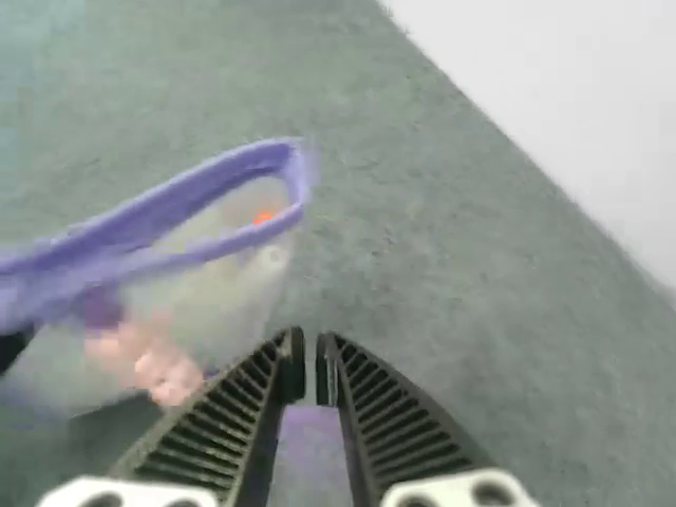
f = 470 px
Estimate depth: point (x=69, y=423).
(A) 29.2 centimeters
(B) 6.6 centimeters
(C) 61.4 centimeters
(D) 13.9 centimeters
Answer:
A
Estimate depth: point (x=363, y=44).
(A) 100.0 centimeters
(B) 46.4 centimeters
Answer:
B
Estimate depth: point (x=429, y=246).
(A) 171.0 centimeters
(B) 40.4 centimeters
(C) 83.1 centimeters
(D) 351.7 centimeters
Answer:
B
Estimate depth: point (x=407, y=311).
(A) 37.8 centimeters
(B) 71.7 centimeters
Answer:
A
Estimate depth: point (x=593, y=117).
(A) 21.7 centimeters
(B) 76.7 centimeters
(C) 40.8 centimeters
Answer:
C
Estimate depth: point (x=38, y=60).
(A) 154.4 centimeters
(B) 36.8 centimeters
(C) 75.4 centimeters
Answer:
B
